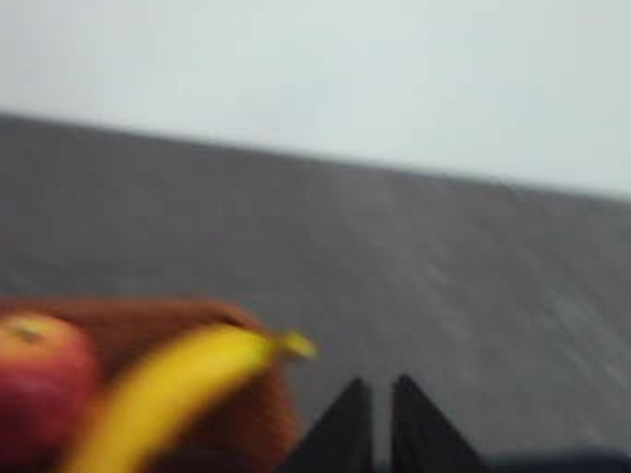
- If the image is cropped to the columns between its right edge and the red apple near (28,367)'s center, is the yellow banana's center inside the crop?
- Yes.
- If x were measured leftward from the right edge, which of the yellow banana and the image centre would have the higher x, the object or the centre?
- The object.
- Would the test x > width / 2 evaluate to true for the red apple?
- No.
